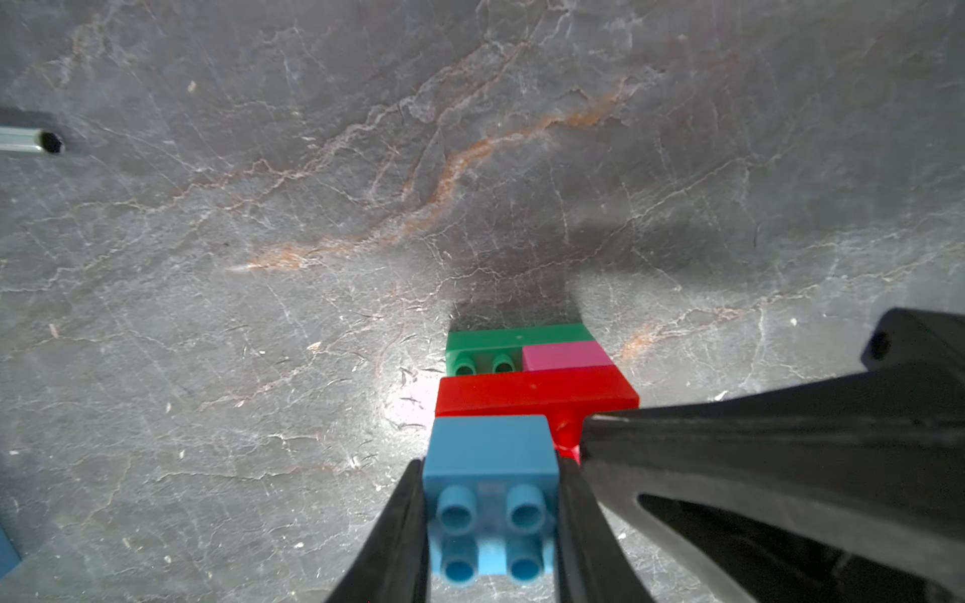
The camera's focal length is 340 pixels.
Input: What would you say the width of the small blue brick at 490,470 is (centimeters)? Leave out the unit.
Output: 3.1
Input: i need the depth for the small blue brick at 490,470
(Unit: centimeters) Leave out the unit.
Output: 7.8
